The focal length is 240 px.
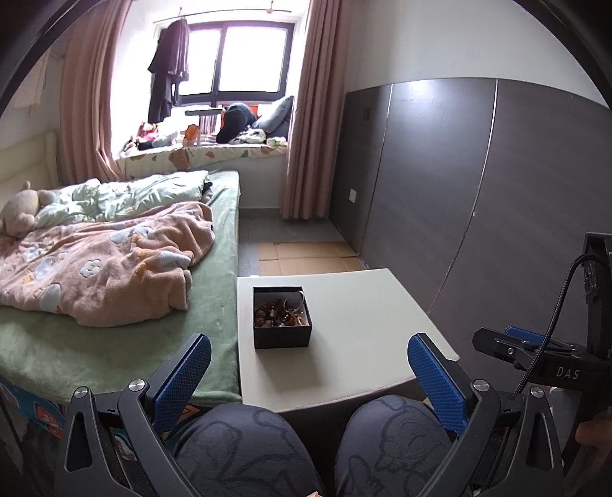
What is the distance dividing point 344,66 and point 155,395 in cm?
207.7

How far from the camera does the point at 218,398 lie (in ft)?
1.01

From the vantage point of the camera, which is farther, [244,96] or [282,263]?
[244,96]

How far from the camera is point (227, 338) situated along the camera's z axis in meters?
0.42

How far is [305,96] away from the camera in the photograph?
4.603 feet

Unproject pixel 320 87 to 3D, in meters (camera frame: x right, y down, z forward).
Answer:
(0.092, -1.315, 1.376)

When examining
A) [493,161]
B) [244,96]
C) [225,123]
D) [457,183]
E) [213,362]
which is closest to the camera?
[213,362]

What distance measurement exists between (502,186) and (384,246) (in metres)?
0.79

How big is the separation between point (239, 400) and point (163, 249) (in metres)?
0.41

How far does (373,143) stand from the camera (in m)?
1.29

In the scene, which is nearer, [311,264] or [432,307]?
[432,307]

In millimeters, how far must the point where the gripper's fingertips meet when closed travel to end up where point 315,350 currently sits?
316

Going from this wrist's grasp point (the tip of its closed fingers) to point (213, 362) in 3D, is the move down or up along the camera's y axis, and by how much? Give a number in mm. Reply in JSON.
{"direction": "down", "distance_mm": 134}

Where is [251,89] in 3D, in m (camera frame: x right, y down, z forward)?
(-0.649, -2.033, 2.097)

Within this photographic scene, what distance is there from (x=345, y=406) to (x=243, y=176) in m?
1.84

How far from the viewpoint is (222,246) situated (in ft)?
2.32

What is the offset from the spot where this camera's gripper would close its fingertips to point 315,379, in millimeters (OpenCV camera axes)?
(13, 156, 234)

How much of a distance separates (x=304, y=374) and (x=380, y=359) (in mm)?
148

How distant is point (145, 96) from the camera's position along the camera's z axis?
5.206ft

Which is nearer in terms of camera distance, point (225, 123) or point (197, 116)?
point (197, 116)

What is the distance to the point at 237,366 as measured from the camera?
0.38 meters

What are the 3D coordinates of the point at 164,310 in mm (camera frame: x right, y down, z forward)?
(-298, 93, 417)

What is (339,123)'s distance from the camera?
1.66 metres

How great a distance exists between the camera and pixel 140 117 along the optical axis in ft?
5.53

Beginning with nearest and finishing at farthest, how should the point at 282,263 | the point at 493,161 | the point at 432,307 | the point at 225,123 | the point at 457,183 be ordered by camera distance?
1. the point at 493,161
2. the point at 457,183
3. the point at 432,307
4. the point at 282,263
5. the point at 225,123

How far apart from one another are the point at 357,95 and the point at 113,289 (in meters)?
1.82

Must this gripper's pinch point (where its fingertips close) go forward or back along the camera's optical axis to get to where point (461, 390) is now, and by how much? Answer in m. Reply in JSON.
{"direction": "back", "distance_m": 0.065}
